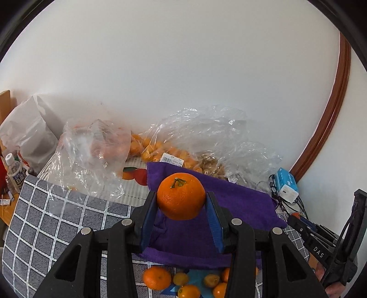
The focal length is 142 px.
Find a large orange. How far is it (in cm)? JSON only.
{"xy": [180, 195], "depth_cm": 10.0}
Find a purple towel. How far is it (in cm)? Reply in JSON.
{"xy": [241, 202], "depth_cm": 34.5}
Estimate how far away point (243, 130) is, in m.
0.408
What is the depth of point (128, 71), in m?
0.309
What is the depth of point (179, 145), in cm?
37.7
